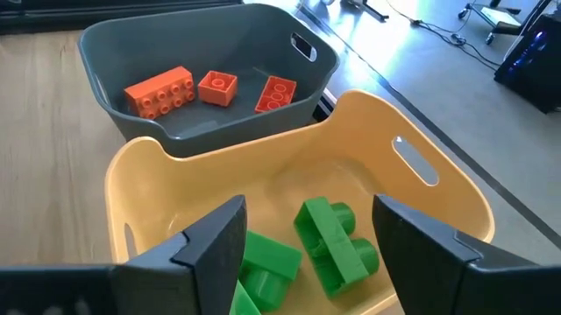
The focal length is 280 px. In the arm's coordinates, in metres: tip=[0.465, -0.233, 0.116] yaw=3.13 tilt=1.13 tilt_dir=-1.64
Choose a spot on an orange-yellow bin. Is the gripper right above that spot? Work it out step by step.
Orange-yellow bin: pixel (421, 188)
Where the gripper would land: (283, 292)
Error right in the image ≈ 0.099 m
Error up in the image ≈ 0.070 m
Image right, in the arm's axes = (cos(yaw), sin(yaw)) = (cos(3.13), sin(3.13)) = (-1.000, 0.012)
Image up, in the arm's axes = (-sin(yaw), cos(yaw)) = (-0.012, -1.000)
Move = error right × image right + error up × image up = 0.099 × (-1.000, 0.012) + 0.070 × (-0.012, -1.000) = (-0.100, -0.069) m
Goal = tip + move = (0.465, -0.233) + (-0.100, -0.069) = (0.365, -0.302) m
Distance to move = √((-0.100)² + (-0.069)²) = 0.121 m
Lined up (within 0.02 m)? 0.121 ≥ 0.02, so no
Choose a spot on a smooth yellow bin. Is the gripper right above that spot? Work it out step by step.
Smooth yellow bin: pixel (377, 175)
Where the gripper would land: (283, 292)
Error right in the image ≈ 0.082 m
Error up in the image ≈ 0.102 m
Image right, in the arm's axes = (cos(yaw), sin(yaw)) = (cos(3.13), sin(3.13)) = (-1.000, 0.012)
Image up, in the arm's axes = (-sin(yaw), cos(yaw)) = (-0.012, -1.000)
Move = error right × image right + error up × image up = 0.082 × (-1.000, 0.012) + 0.102 × (-0.012, -1.000) = (-0.083, -0.101) m
Goal = tip + move = (0.465, -0.233) + (-0.083, -0.101) = (0.382, -0.334) m
Distance to move = √((-0.083)² + (-0.101)²) = 0.131 m
Lined up (within 0.02 m)? 0.131 ≥ 0.02, so no
